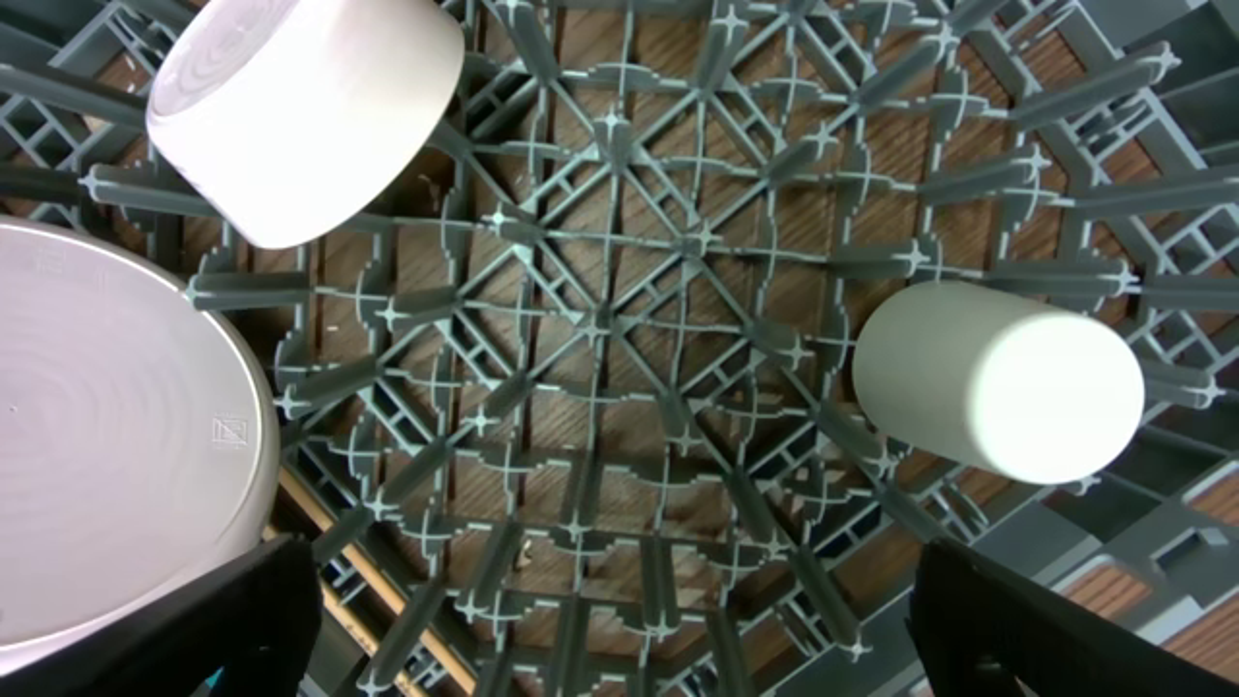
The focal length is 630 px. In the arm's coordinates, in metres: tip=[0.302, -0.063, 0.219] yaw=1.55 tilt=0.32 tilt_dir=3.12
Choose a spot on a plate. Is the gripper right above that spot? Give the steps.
Plate: pixel (107, 446)
Spot straight below the gripper: (615, 367)
Error right in the image ≈ -0.181 m
Error up in the image ≈ -0.017 m
Image right, in the arm's axes = (cos(yaw), sin(yaw)) = (cos(1.55), sin(1.55)) = (0.021, 1.000)
Image up, in the arm's axes = (-sin(yaw), cos(yaw)) = (-1.000, 0.021)
Move = error right × image right + error up × image up = -0.181 × (0.021, 1.000) + (-0.017) × (-1.000, 0.021) = (0.013, -0.181) m
Target = tip + move = (0.302, -0.063) + (0.013, -0.181) = (0.315, -0.244) m
Distance to move = √(0.013² + (-0.181)²) = 0.181 m
Lined up (within 0.02 m)? 0.181 ≥ 0.02, so no
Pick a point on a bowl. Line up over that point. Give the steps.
Bowl: pixel (301, 107)
Spot straight below the gripper: (615, 367)
Error right in the image ≈ -0.099 m
Error up in the image ≈ 0.096 m
Image right, in the arm's axes = (cos(yaw), sin(yaw)) = (cos(1.55), sin(1.55)) = (0.021, 1.000)
Image up, in the arm's axes = (-sin(yaw), cos(yaw)) = (-1.000, 0.021)
Move = error right × image right + error up × image up = -0.099 × (0.021, 1.000) + 0.096 × (-1.000, 0.021) = (-0.098, -0.097) m
Target = tip + move = (0.302, -0.063) + (-0.098, -0.097) = (0.204, -0.160) m
Distance to move = √((-0.098)² + (-0.097)²) = 0.138 m
Already lined up (within 0.02 m)? 0.138 ≥ 0.02, so no
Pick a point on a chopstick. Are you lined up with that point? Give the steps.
Chopstick: pixel (390, 593)
Spot straight below the gripper: (615, 367)
Error right in the image ≈ -0.110 m
Error up in the image ≈ -0.111 m
Image right, in the arm's axes = (cos(yaw), sin(yaw)) = (cos(1.55), sin(1.55)) = (0.021, 1.000)
Image up, in the arm's axes = (-sin(yaw), cos(yaw)) = (-1.000, 0.021)
Move = error right × image right + error up × image up = -0.110 × (0.021, 1.000) + (-0.111) × (-1.000, 0.021) = (0.109, -0.112) m
Target = tip + move = (0.302, -0.063) + (0.109, -0.112) = (0.411, -0.175) m
Distance to move = √(0.109² + (-0.112)²) = 0.156 m
Lined up (within 0.02 m)? 0.156 ≥ 0.02, so no
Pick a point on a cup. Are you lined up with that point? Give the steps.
Cup: pixel (997, 378)
Spot straight below the gripper: (615, 367)
Error right in the image ≈ 0.127 m
Error up in the image ≈ 0.013 m
Image right, in the arm's axes = (cos(yaw), sin(yaw)) = (cos(1.55), sin(1.55)) = (0.021, 1.000)
Image up, in the arm's axes = (-sin(yaw), cos(yaw)) = (-1.000, 0.021)
Move = error right × image right + error up × image up = 0.127 × (0.021, 1.000) + 0.013 × (-1.000, 0.021) = (-0.010, 0.127) m
Target = tip + move = (0.302, -0.063) + (-0.010, 0.127) = (0.292, 0.064) m
Distance to move = √((-0.010)² + 0.127²) = 0.127 m
Lined up (within 0.02 m)? 0.127 ≥ 0.02, so no
